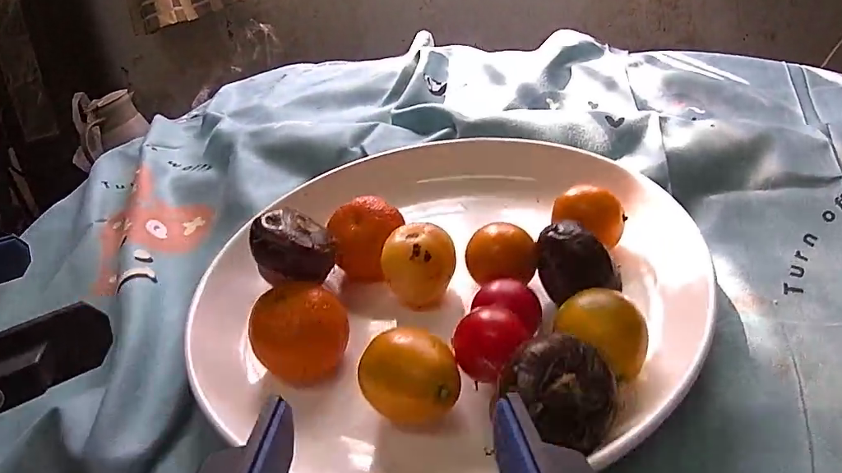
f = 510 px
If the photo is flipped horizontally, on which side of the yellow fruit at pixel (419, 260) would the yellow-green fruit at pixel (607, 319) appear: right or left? left
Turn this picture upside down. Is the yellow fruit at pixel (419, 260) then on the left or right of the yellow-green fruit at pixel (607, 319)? right
